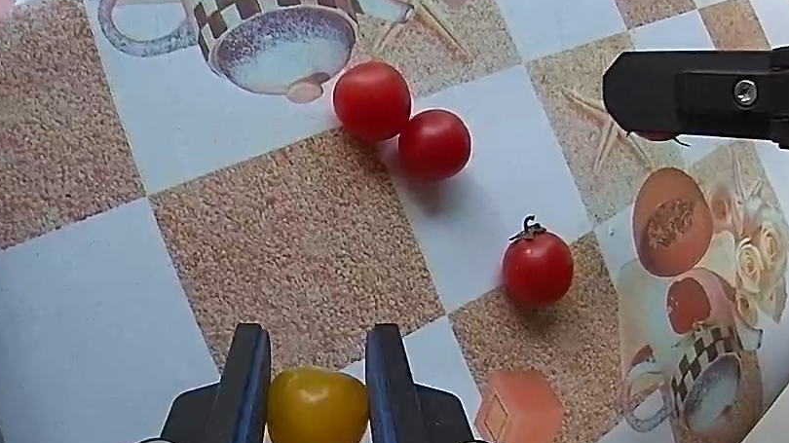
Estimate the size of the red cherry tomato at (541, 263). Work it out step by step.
Actual size ≈ 2.3 cm
Edges: (516, 302), (560, 235)
Size in the image = √((560 - 516)² + (302 - 235)²) = 80 px
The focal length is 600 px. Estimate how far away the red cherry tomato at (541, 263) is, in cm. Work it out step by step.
Depth = focal length · actual size / size in the image = 600 · 2.3 / 80 = 17.2 cm
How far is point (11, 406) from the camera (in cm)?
12.7
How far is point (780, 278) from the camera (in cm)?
21.8
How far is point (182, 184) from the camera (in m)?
0.152
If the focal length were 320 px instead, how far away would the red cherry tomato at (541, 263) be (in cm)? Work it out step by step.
Depth = focal length · actual size / size in the image = 320 · 2.3 / 80 = 9.2 cm
